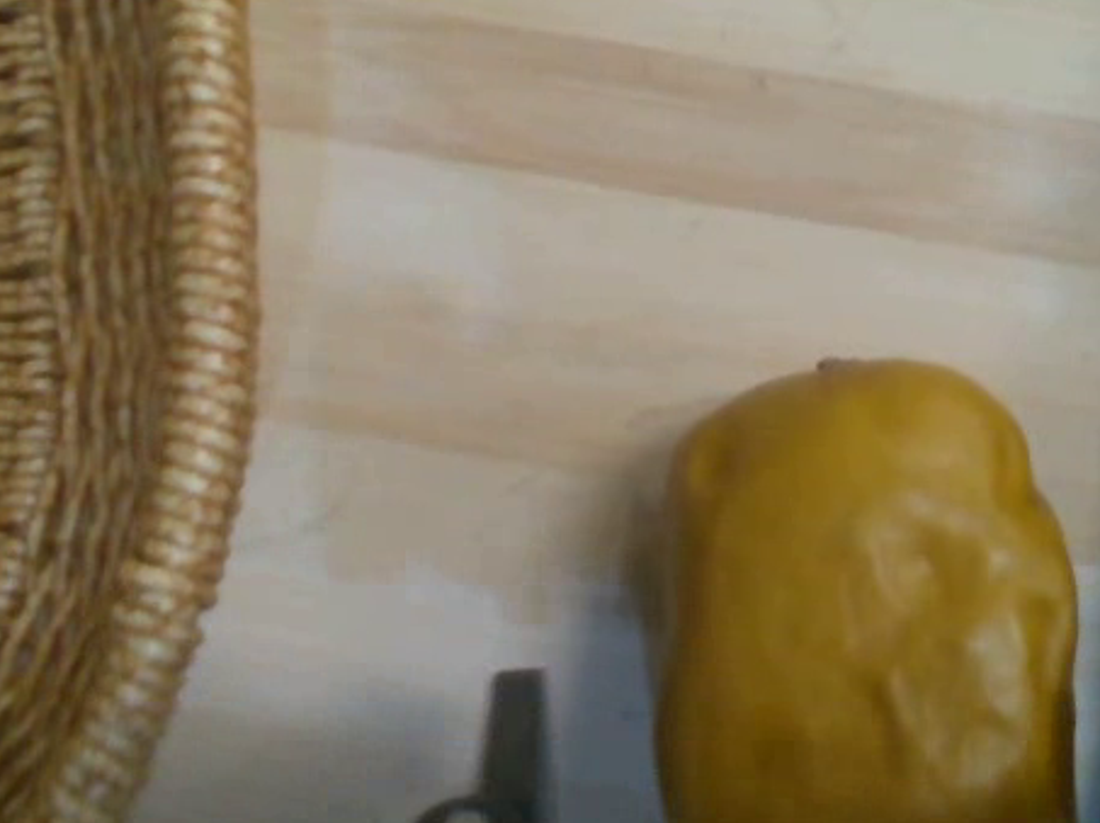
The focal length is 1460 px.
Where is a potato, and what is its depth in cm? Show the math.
Position in the image: (877, 642)
Opposite edges: (655, 662), (1077, 643)
Span in the image = sqrt((1077 - 655)^2 + (662 - 643)^2) = 422 px
Physical span ≈ 5.5 cm
Depth = focal length * physical span / span in the image = 1460 * 5.5 / 422 = 19.0 cm
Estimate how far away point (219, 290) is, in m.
0.170
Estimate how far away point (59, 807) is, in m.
0.157
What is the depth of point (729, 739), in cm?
18.8
